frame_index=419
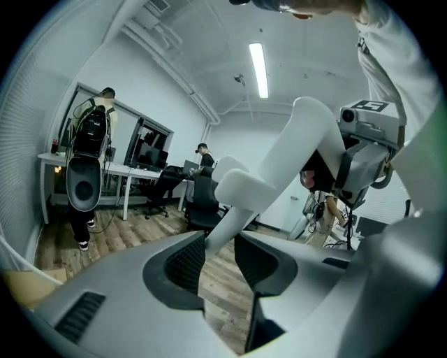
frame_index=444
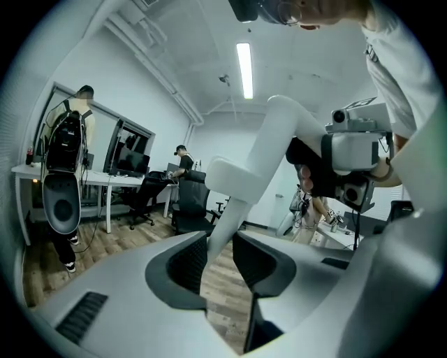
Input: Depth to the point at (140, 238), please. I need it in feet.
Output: 3.8 ft
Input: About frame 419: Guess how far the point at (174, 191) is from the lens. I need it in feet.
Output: 9.2 ft
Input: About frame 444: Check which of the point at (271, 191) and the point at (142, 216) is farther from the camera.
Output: the point at (271, 191)
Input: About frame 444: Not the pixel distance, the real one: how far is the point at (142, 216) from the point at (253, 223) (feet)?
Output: 9.0 ft
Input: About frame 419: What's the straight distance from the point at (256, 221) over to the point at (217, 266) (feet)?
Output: 6.7 ft
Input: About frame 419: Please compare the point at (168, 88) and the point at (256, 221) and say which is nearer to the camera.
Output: the point at (168, 88)
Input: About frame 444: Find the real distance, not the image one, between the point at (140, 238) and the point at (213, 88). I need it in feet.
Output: 12.3 ft
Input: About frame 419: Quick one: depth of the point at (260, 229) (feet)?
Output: 8.1 ft
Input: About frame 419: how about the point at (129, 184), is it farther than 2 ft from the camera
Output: yes
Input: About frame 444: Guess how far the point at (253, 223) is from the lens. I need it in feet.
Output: 9.2 ft
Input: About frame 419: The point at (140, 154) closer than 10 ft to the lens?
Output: yes
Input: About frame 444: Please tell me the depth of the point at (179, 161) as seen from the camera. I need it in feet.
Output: 10.3 ft
